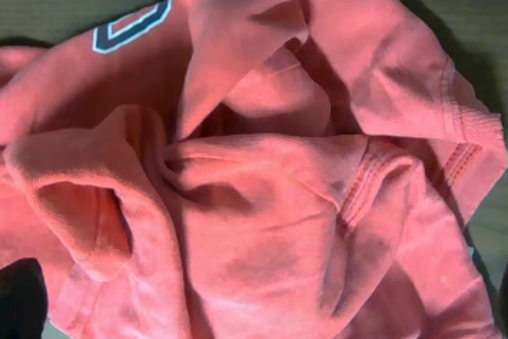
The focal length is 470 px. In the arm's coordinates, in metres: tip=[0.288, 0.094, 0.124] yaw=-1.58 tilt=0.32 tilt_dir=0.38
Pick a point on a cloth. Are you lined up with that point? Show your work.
Cloth: at (233, 158)
Spot straight below the gripper: (297, 186)
Offset right in the picture ≈ -0.024 m
Offset up in the picture ≈ 0.011 m
Picture right, in the arm's axes = (cos(yaw), sin(yaw)) = (cos(-1.58), sin(-1.58)) = (-0.009, -1.000)
Picture up, in the arm's axes = (-sin(yaw), cos(yaw)) = (1.000, -0.009)
Move = offset right × picture right + offset up × picture up = -0.024 × (-0.009, -1.000) + 0.011 × (1.000, -0.009) = (0.011, 0.024) m
New position = tip + move = (0.288, 0.094) + (0.011, 0.024) = (0.299, 0.118) m
Length of the move = √(0.011² + 0.024²) = 0.026 m
Lined up (within 0.02 m)? 0.026 ≥ 0.02, so no
